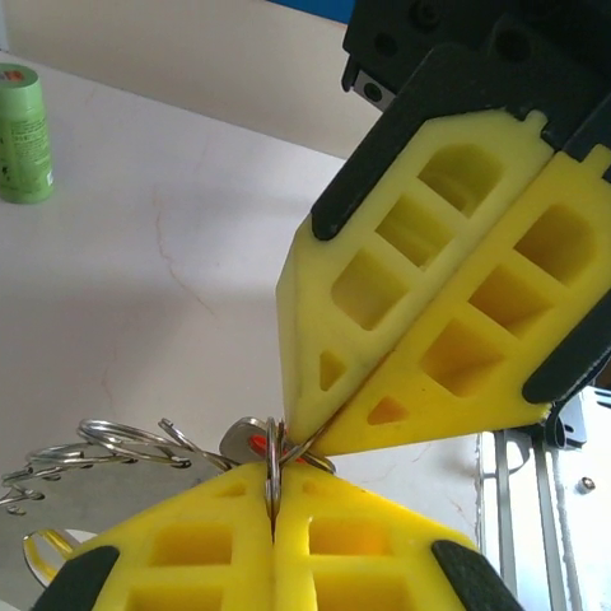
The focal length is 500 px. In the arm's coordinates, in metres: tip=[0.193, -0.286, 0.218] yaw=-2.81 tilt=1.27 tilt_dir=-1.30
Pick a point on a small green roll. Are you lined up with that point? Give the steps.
Small green roll: at (7, 88)
Spot straight below the gripper: (275, 491)
Error right in the image ~ -0.191 m
Error up in the image ~ 0.345 m
Image right, in the arm's axes = (cos(yaw), sin(yaw)) = (cos(-2.81), sin(-2.81)) = (-0.946, -0.326)
Image up, in the arm's axes = (-sin(yaw), cos(yaw)) = (0.326, -0.946)
Move = error right * image right + error up * image up = -0.191 * (-0.946, -0.326) + 0.345 * (0.326, -0.946) = (0.293, -0.264) m
Target = tip + move = (0.193, -0.286) + (0.293, -0.264) = (0.486, -0.550) m
Length of the move = sqrt(0.293**2 + (-0.264)**2) = 0.394 m
Lined up (within 0.02 m)? 0.394 >= 0.02, so no
